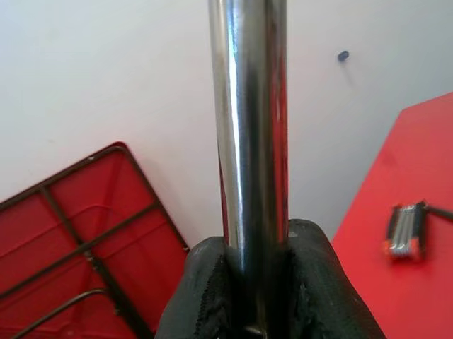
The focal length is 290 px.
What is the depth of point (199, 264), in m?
0.072
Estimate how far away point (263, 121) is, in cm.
6.8
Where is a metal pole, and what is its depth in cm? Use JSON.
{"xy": [248, 27], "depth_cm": 6.6}
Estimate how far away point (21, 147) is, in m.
0.880
